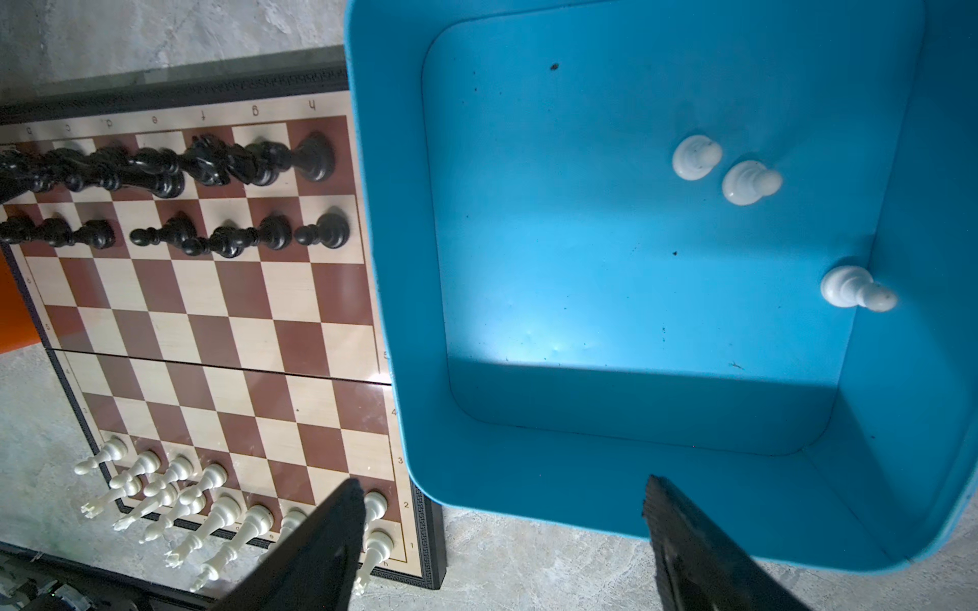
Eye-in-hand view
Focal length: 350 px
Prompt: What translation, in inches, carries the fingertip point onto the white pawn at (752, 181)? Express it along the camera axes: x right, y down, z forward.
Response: (3.7, -3.6, 1.3)

